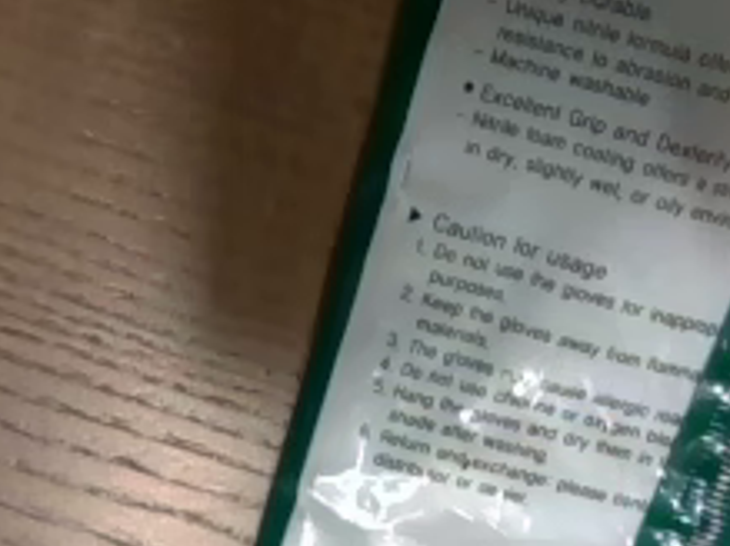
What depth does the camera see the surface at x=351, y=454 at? About 157 mm.
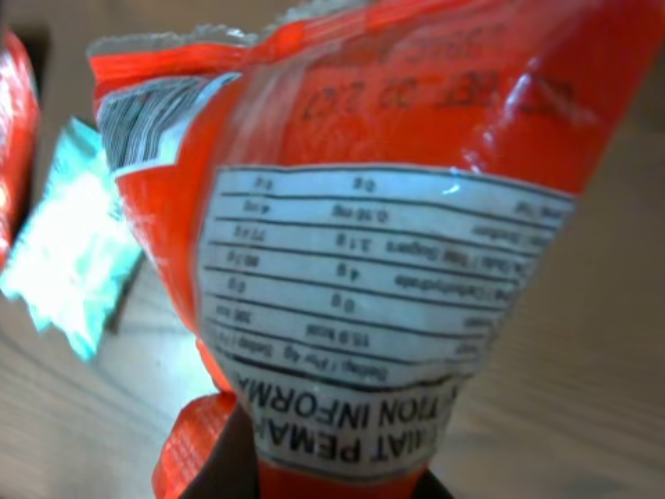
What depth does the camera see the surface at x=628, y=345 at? About 261 mm.
